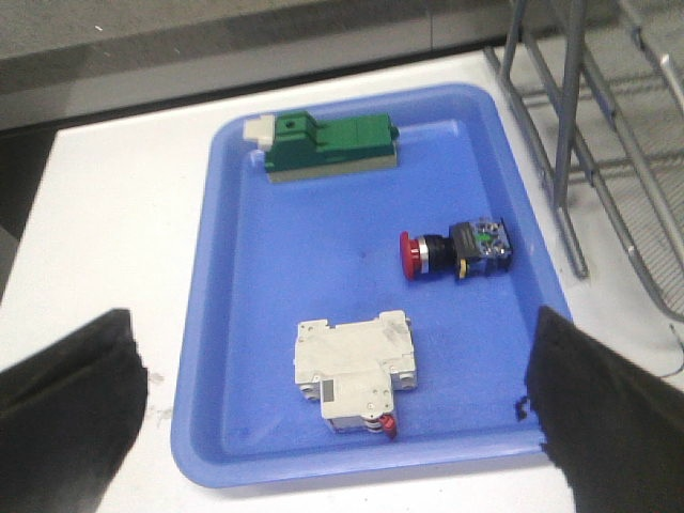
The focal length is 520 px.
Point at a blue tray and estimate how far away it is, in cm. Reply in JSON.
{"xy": [305, 250], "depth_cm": 43.0}
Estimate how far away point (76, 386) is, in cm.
7.4
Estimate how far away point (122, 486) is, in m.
0.347
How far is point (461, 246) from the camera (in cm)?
37.3
